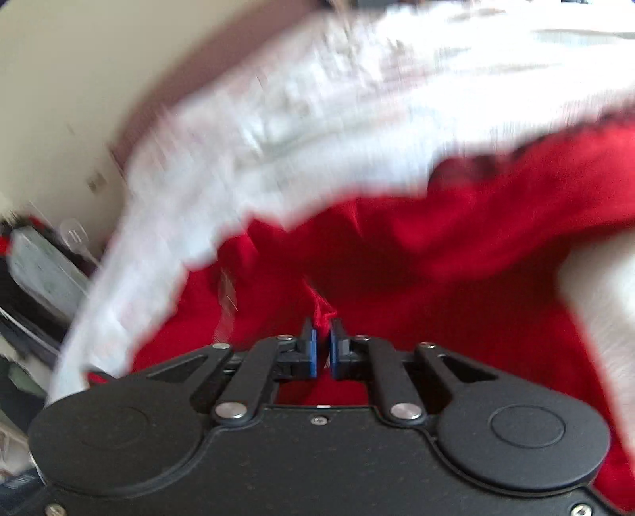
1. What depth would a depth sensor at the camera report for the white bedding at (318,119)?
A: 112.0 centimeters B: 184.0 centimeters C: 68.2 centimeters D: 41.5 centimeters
D: 41.5 centimeters
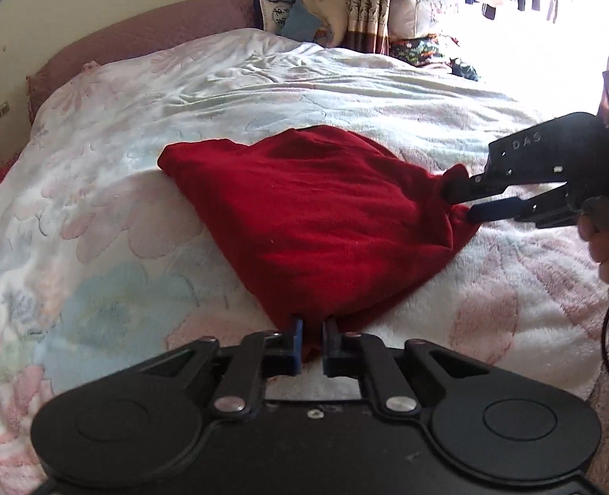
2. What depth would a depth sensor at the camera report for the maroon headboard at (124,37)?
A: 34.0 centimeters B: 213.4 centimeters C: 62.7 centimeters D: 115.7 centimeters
D: 115.7 centimeters
